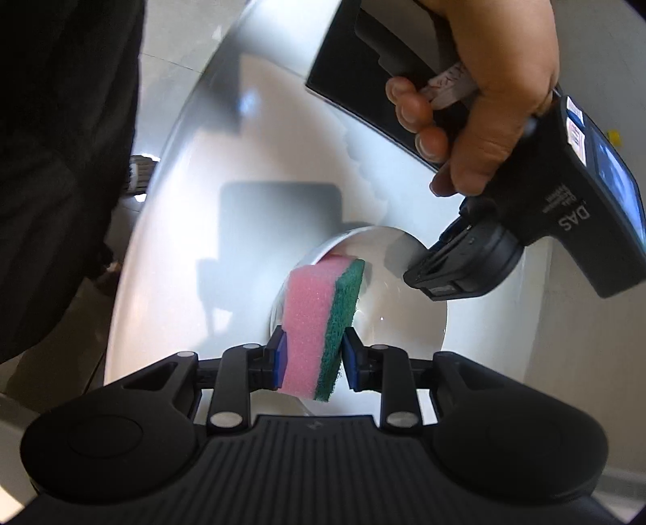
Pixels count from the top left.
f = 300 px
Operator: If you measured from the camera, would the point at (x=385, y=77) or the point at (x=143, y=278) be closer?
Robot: point at (x=143, y=278)
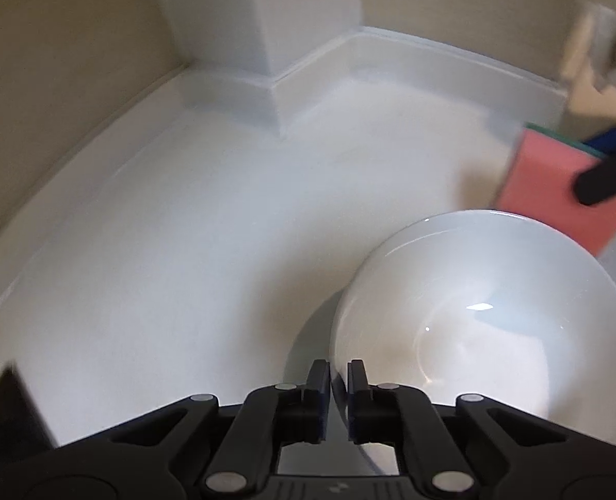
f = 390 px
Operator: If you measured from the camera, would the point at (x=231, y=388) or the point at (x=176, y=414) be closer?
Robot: point at (x=176, y=414)
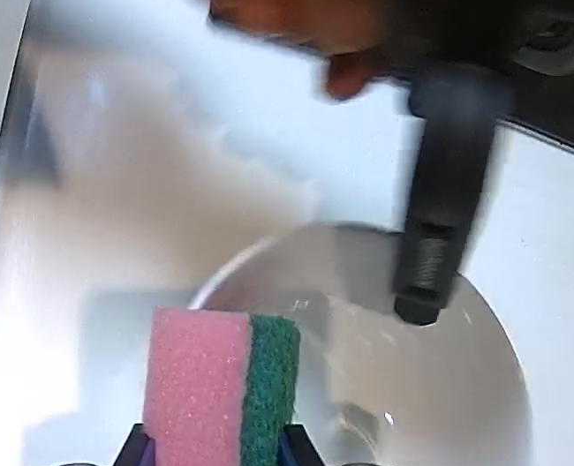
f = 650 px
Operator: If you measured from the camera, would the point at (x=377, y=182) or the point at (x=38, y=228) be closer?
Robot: point at (x=38, y=228)
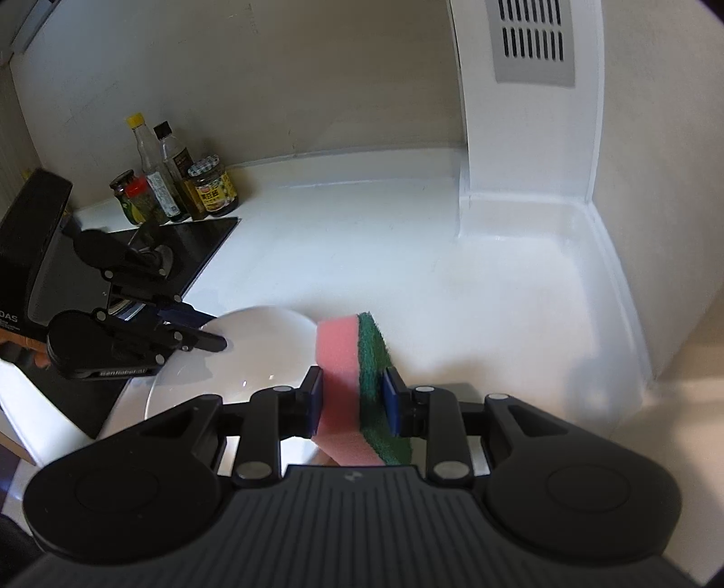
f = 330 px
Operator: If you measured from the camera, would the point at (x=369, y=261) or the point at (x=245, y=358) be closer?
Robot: point at (x=245, y=358)
